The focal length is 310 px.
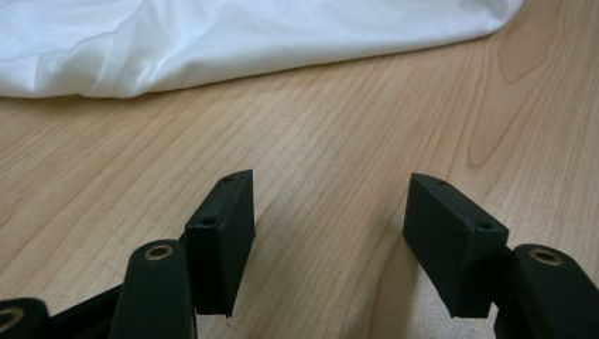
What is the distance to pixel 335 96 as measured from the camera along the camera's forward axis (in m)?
0.142

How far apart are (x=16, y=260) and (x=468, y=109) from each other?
18.7cm

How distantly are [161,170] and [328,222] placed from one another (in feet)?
0.229

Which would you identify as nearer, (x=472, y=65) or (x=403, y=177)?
(x=403, y=177)

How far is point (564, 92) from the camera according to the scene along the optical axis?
0.144 meters

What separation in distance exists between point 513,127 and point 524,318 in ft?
0.339

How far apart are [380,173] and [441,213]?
0.049m

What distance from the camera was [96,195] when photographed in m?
0.118

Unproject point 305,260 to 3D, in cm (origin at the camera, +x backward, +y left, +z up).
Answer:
(-10.3, -0.2, -3.1)

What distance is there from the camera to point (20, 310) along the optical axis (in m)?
0.052

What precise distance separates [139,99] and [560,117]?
0.192m

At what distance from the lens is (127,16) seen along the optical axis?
0.164m

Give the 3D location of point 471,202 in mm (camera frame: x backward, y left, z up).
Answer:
(-73, -41, -8)

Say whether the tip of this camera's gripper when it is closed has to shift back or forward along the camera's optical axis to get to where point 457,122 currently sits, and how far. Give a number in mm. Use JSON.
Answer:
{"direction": "forward", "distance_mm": 21}

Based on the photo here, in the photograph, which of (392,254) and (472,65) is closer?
(392,254)

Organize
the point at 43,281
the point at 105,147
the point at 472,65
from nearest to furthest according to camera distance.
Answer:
the point at 43,281, the point at 105,147, the point at 472,65

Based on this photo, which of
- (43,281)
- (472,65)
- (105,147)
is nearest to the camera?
(43,281)

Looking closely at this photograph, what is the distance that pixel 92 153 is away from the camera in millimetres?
128

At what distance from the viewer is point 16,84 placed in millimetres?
131

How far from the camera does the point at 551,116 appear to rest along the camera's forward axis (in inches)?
5.36

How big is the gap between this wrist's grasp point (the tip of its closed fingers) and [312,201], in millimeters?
6

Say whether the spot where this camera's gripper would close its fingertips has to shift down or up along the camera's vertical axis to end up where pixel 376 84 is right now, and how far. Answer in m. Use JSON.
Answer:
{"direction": "up", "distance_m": 0.048}

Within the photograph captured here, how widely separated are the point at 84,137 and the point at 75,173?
0.018 m

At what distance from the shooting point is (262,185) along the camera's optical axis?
119mm

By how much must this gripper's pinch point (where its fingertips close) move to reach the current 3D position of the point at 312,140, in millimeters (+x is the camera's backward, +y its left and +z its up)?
(-16, 4, 20)

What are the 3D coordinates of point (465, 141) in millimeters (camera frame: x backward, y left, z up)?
(-129, -70, 12)

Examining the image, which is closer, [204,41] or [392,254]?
[392,254]
